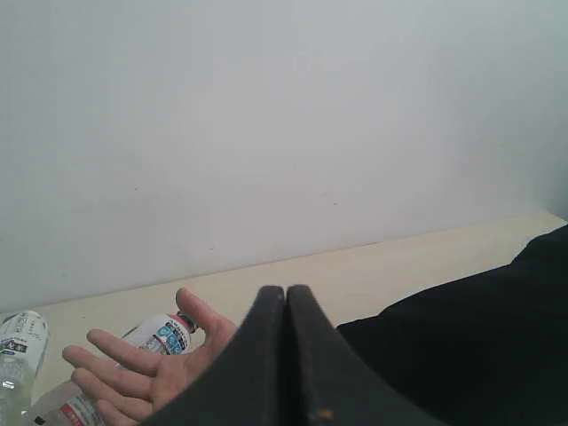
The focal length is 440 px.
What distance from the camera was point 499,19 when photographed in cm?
61.1

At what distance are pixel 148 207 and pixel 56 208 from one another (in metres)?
0.131

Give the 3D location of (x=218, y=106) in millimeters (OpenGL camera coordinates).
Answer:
(-90, 126, -615)

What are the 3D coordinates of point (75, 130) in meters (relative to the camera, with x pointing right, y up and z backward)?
(-0.286, 0.089, -0.609)

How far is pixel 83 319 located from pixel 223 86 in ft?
1.258

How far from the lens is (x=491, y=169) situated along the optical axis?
692 millimetres

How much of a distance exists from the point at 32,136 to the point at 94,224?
150 mm

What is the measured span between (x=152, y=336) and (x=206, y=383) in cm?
44.3

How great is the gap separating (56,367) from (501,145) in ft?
2.257

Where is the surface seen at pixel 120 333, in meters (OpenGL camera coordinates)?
(-0.213, -0.180, -0.577)

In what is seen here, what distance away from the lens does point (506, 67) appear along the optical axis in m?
0.636

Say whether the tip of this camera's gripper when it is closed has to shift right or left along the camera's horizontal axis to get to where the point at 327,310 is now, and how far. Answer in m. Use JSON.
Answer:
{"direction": "right", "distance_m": 0.057}

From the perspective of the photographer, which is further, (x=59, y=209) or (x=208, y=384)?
(x=59, y=209)

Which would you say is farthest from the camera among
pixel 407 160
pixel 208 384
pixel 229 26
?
pixel 407 160

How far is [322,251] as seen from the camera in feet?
2.345

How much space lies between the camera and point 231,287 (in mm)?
641

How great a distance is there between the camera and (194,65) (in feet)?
1.943

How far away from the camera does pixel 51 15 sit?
55.4cm

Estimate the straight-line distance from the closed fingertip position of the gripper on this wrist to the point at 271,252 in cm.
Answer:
59.1

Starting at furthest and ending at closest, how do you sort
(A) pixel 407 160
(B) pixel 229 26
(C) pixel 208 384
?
(A) pixel 407 160
(B) pixel 229 26
(C) pixel 208 384

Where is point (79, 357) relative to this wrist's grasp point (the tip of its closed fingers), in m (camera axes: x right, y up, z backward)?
(-0.156, -0.092, -0.219)

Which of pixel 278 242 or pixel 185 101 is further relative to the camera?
pixel 278 242

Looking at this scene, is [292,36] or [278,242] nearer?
[292,36]

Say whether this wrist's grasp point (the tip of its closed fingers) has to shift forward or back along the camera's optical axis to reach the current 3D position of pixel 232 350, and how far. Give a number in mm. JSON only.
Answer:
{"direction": "back", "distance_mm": 37}

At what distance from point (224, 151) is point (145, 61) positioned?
159 mm

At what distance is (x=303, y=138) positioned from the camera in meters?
0.644

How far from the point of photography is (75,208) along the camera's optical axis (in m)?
0.649
